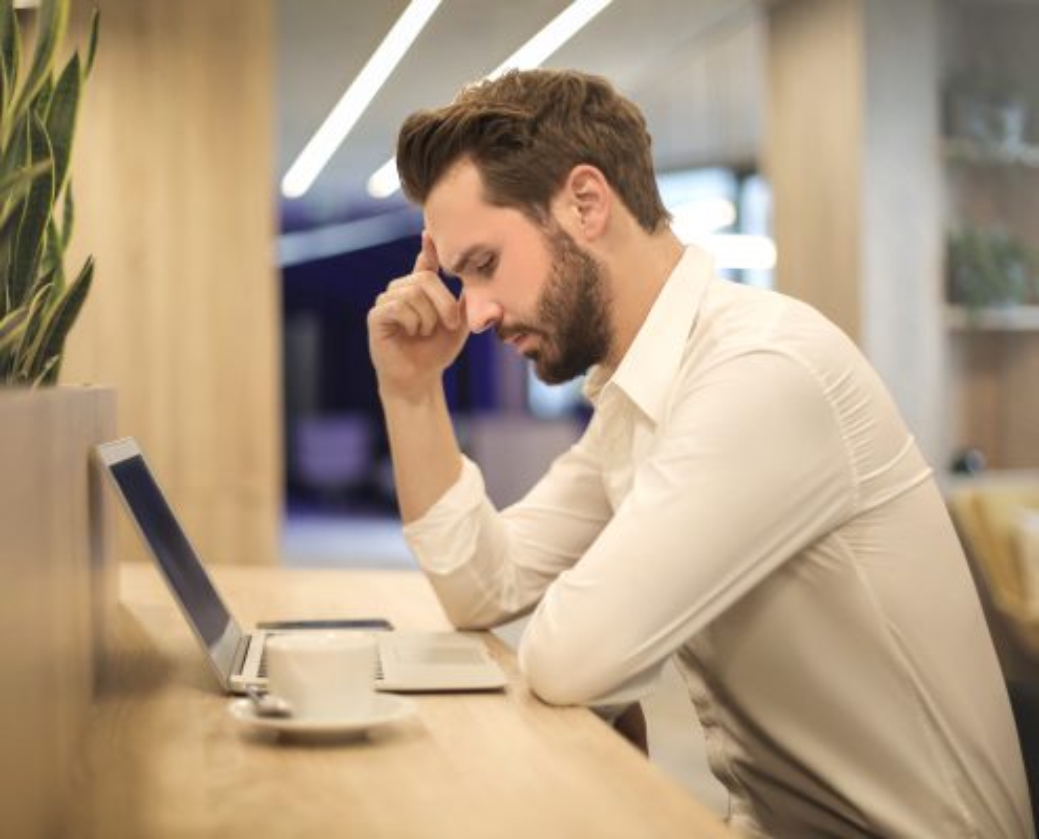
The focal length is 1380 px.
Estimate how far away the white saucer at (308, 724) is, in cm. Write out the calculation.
Opposite edges: (230, 714), (414, 710)
True size ≈ 15.0 cm
Size in pixels = sqrt((414 - 230)^2 + (714 - 710)^2) = 184 px
Distance = focal length * true size / size in pixels = 1380 * 15.0 / 184 = 112.5 cm
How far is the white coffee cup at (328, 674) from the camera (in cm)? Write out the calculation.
Opposite edges: (268, 673), (376, 673)
True size ≈ 9.0 cm
Size in pixels = 376 - 268 = 108 px
Distance = focal length * true size / size in pixels = 1380 * 9.0 / 108 = 115.0 cm
